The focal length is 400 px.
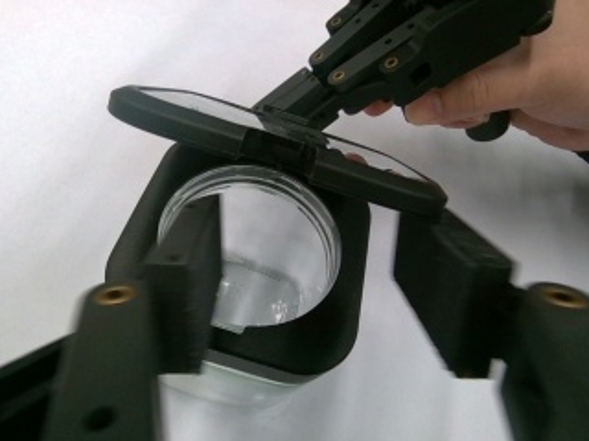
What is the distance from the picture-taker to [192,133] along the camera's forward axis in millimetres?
113

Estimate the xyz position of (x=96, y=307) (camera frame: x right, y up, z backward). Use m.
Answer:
(-0.033, -0.015, -0.065)

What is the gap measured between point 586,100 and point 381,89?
0.094 metres

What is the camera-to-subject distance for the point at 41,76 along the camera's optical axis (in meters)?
0.245

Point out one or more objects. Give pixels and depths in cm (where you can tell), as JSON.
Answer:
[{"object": "raised lid", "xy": [267, 138], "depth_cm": 11.8}, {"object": "black collar", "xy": [249, 276]}]

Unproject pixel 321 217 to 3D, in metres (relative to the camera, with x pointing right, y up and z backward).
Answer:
(0.008, 0.001, -0.132)

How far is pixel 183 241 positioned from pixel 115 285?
0.052ft

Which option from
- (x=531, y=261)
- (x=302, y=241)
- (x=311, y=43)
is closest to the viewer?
(x=302, y=241)

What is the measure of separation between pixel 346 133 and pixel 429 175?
64 millimetres

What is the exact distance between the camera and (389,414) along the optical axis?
0.185 metres

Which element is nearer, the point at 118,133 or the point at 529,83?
the point at 529,83

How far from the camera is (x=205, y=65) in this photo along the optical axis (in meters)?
0.287

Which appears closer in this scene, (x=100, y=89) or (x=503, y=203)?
(x=100, y=89)

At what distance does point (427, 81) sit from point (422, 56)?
0.47 inches

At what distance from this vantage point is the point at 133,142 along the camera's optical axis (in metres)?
0.234

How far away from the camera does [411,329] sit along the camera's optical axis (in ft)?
0.694

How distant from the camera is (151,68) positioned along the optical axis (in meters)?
0.272

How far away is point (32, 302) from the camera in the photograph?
0.564ft
